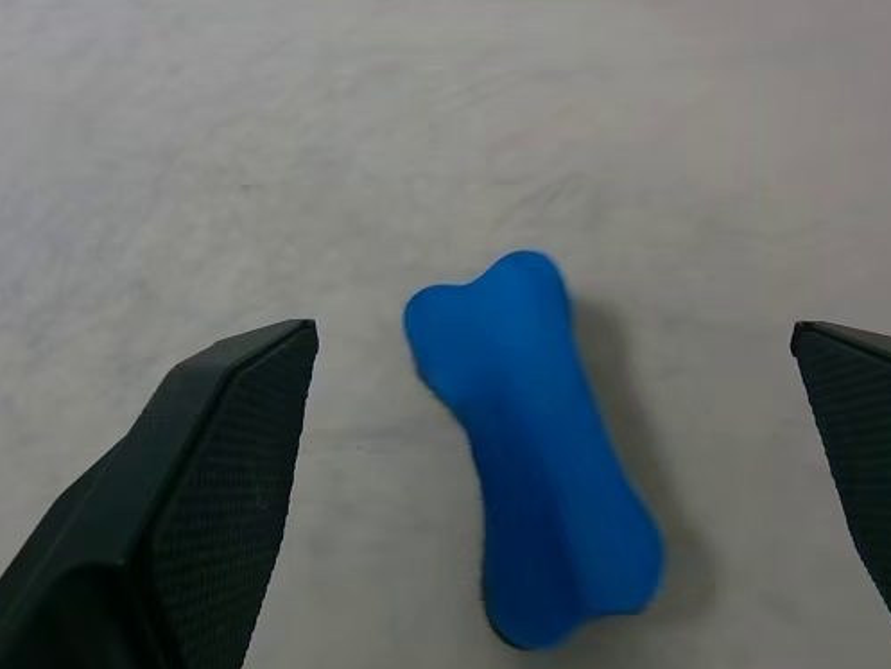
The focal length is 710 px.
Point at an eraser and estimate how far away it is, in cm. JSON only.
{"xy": [535, 445], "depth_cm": 13.2}
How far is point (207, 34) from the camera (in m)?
0.222
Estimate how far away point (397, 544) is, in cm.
13.6
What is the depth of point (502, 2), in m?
0.221
